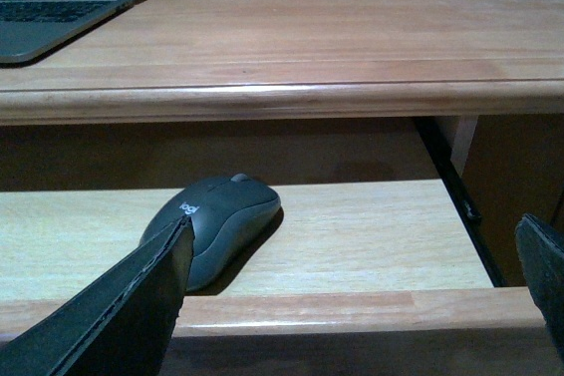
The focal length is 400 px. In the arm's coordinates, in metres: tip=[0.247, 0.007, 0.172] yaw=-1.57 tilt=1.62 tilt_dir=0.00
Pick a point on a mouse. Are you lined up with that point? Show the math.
Mouse: pixel (214, 216)
Where the gripper would land if lowered vertically: (349, 321)
Error right in the image ≈ -0.068 m
Error up in the image ≈ 0.097 m
Image right, in the arm's axes = (cos(yaw), sin(yaw)) = (cos(-1.57), sin(-1.57)) = (0.001, -1.000)
Image up, in the arm's axes = (-sin(yaw), cos(yaw)) = (1.000, 0.001)
Move = error right · image right + error up · image up = -0.068 · (0.001, -1.000) + 0.097 · (1.000, 0.001) = (0.097, 0.068) m
Target = tip + move = (0.247, 0.007) + (0.097, 0.068) = (0.344, 0.075) m
Length of the move = √(0.097² + 0.068²) = 0.118 m
Lined up (within 0.02 m)? 0.118 ≥ 0.02, so no
